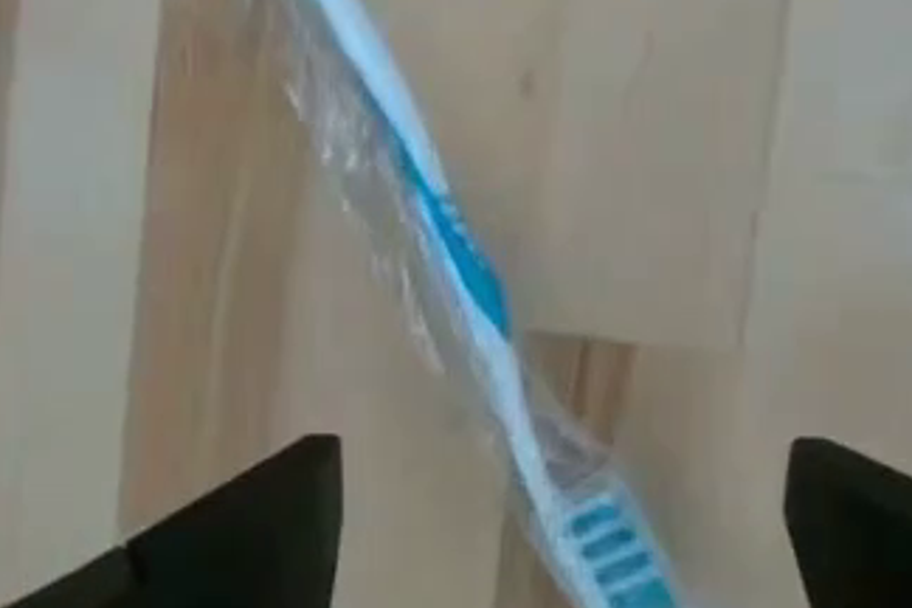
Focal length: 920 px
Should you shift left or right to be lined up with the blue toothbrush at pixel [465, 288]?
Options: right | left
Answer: left
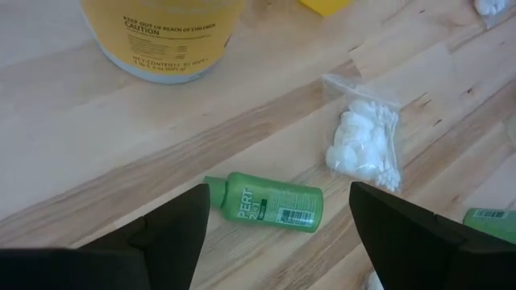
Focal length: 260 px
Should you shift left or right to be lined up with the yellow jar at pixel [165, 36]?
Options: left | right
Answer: left
